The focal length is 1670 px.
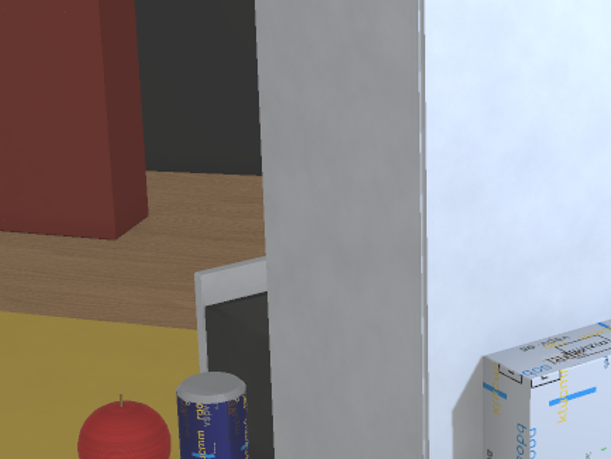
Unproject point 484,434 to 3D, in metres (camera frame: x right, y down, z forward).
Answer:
(0.128, 0.146, 1.186)

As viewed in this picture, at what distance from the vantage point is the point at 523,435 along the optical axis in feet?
3.76

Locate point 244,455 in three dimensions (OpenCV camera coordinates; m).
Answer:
(-0.047, 0.173, 1.275)

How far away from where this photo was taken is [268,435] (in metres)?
1.39

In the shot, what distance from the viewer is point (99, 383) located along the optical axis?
1.62m

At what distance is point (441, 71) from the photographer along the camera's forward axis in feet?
3.57

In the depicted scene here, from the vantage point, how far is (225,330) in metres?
1.42

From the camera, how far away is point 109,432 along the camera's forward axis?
1365mm

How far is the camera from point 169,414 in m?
1.54

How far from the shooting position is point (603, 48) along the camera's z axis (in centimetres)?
115.8

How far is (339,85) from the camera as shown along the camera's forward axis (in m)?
1.17

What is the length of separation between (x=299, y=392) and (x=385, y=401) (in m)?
0.13

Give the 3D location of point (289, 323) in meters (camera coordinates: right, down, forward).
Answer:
(-0.013, 0.073, 1.301)
